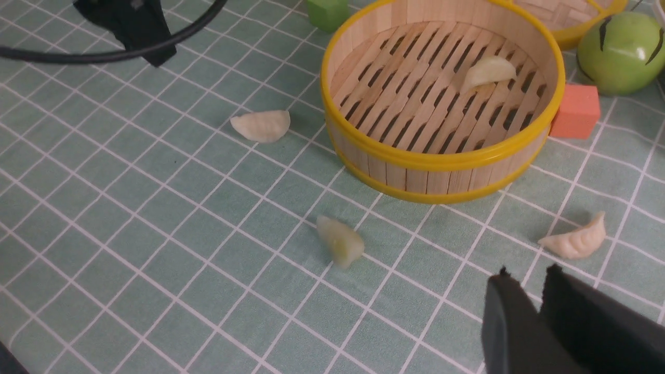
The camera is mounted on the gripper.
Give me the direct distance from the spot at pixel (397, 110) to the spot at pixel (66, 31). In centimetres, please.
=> 48.1
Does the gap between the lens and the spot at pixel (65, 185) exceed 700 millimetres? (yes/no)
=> No
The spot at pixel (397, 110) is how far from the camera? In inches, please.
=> 18.0
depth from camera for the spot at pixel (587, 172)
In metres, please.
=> 0.432
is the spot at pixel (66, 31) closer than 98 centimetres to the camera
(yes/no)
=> Yes
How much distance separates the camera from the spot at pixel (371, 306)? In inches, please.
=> 15.2
